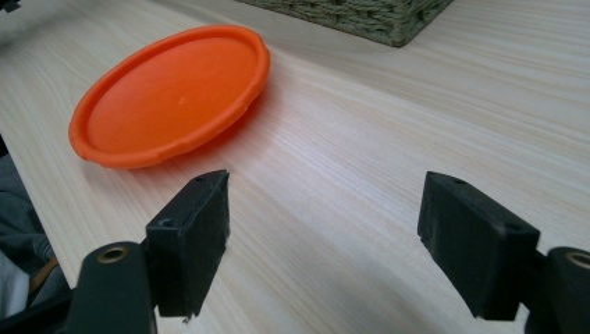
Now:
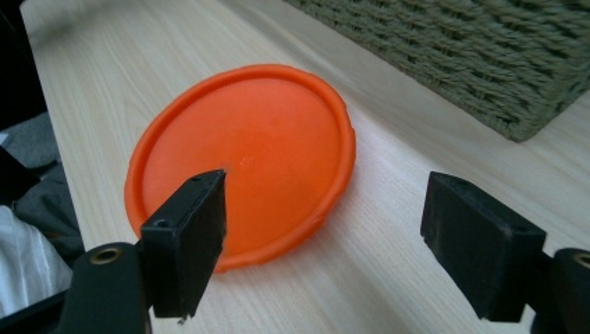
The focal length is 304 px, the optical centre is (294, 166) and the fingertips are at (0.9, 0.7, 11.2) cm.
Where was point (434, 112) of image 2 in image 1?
[337, 41]
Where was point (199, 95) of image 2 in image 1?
[138, 62]
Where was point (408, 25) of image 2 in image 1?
out of view
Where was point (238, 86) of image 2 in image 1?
[173, 50]
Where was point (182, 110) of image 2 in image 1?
[122, 76]
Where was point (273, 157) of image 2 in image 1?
[207, 92]
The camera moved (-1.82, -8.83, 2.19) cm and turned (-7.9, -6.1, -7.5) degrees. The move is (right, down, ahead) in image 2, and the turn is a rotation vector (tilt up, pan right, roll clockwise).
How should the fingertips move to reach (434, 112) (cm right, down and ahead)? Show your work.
Same point in image 1: (337, 41)
Lens distortion: small
With the camera's turn undone = (337, 41) rotated by (7.9, 6.1, 7.5) degrees = (395, -5)
Parallax in y = -5 - 112 = -117 px
Pixels from centre = -5 - 166 = -171 px
Depth = (focal length * move down - pixels from centre * move ahead) / parallax = (304 * (-8.83) - (-171) * 2.19) / (-117) = (-2684.32 - (-374.49)) / (-117) = -2309.83 / (-117) = 19.7 cm
Right of the camera: about 9.2 cm
Down from the camera: about -3.6 cm
From the fingertips = (right, down, depth) - fingertips = (9.2, -3.6, 19.7) - (0.9, 0.7, 11.2) = (8.3, -4.3, 8.5) cm
Between the fingers? no
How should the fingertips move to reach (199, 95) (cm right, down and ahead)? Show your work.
Same point in image 1: (138, 62)
Lens distortion: small
With the camera's turn undone = (138, 62) rotated by (7.9, 6.1, 7.5) degrees = (186, 1)
Parallax in y = 1 - 95 = -94 px
Pixels from centre = 1 - 166 = -165 px
Depth = (focal length * move down - pixels from centre * move ahead) / parallax = (304 * (-8.83) - (-165) * 2.19) / (-94) = (-2684.32 - (-361.35)) / (-94) = -2322.97 / (-94) = 24.7 cm
Right of the camera = (x - centre x) * depth / focal length = (199 - 294) * 24.7 / 304 = -7.7 cm
Down from the camera = (y - centre y) * depth / focal length = (95 - 166) * 24.7 / 304 = -5.8 cm
From the fingertips = (right, down, depth) - fingertips = (-7.7, -5.8, 24.7) - (0.9, 0.7, 11.2) = (-8.6, -6.5, 13.5) cm
Between the fingers? no
